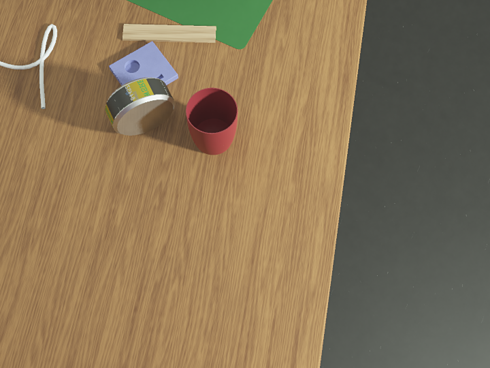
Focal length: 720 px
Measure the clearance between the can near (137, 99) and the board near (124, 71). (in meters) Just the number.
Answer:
0.013
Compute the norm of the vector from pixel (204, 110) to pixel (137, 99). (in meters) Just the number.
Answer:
0.100
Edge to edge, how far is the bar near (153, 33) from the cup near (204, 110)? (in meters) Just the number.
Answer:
0.119
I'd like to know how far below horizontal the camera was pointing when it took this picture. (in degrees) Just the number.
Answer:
68
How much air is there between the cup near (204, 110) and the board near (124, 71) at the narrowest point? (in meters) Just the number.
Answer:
0.074
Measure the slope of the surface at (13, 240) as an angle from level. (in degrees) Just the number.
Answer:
0
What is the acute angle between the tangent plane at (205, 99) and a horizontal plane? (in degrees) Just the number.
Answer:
88
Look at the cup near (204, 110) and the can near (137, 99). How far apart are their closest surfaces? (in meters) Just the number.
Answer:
0.025
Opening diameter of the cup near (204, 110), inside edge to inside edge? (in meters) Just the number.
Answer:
0.062
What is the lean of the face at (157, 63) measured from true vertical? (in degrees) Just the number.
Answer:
90
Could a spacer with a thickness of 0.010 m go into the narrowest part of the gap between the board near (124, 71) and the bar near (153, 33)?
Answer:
No
